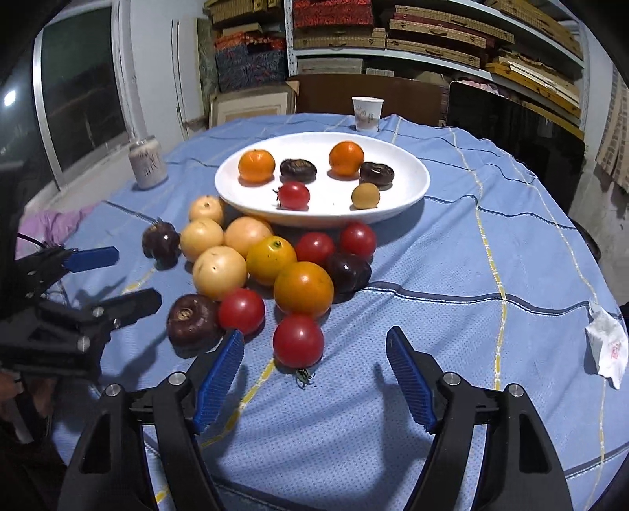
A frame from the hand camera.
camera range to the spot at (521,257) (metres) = 0.188
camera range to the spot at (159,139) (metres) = 1.106
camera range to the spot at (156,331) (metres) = 0.152
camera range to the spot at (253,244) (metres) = 0.186
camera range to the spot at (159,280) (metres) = 0.191
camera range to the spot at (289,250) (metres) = 0.167
